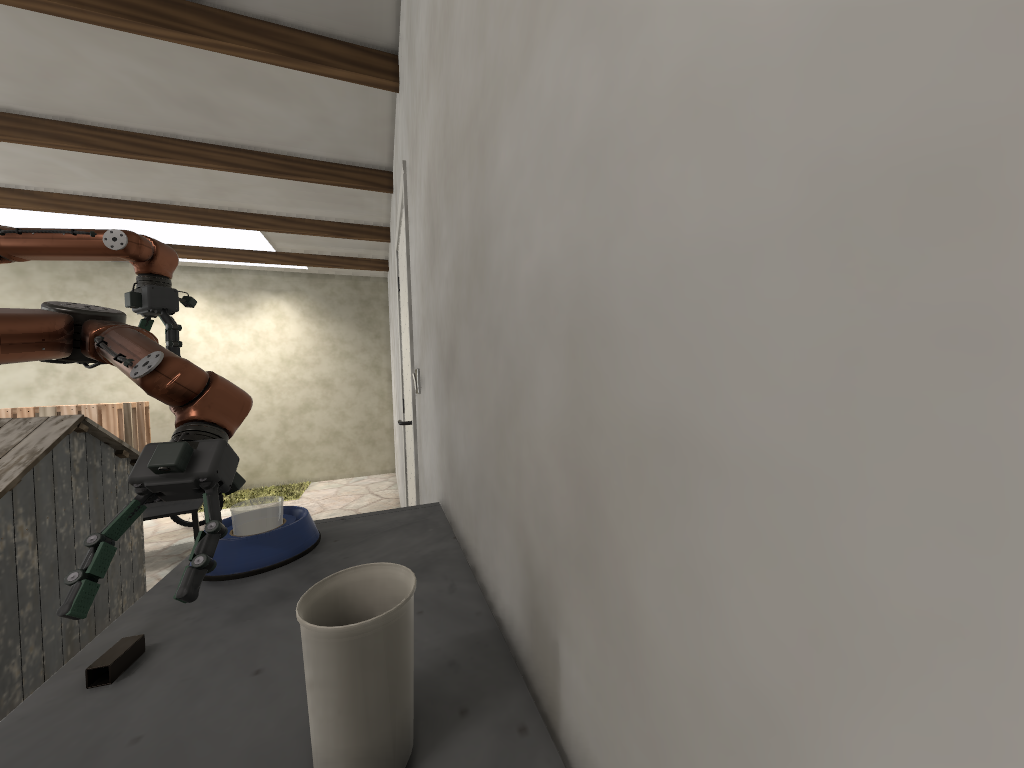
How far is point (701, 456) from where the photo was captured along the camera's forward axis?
0.474 ft

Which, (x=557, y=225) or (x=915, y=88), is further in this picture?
(x=557, y=225)

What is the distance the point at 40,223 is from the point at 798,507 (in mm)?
4984

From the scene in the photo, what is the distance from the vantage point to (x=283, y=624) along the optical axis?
437 millimetres

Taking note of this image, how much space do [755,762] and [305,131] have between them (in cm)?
270.5

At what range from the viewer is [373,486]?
4.19m

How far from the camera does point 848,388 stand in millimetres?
98

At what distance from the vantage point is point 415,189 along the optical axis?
1.11 m

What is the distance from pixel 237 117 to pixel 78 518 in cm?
202.5

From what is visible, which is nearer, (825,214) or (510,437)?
(825,214)

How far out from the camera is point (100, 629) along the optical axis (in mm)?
1611

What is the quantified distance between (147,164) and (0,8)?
1005 mm

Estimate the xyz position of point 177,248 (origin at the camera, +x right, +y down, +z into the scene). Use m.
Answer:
(-3.199, -1.296, 3.439)

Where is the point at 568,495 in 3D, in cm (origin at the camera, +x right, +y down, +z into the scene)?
(4.0, 7.8, 25.2)

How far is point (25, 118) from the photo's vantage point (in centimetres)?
180.1

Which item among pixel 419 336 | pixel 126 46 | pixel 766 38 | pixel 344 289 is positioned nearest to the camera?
pixel 766 38

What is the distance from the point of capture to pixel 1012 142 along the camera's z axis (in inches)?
2.81

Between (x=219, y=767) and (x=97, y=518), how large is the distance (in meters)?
2.15

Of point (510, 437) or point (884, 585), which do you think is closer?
point (884, 585)

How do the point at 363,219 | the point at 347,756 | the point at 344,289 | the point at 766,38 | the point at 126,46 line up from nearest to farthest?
1. the point at 766,38
2. the point at 347,756
3. the point at 126,46
4. the point at 363,219
5. the point at 344,289

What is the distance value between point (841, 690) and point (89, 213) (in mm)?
4171

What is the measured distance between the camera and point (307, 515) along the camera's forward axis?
0.66 meters

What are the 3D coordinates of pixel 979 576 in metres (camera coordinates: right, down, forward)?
(0.101, 0.042, 0.078)
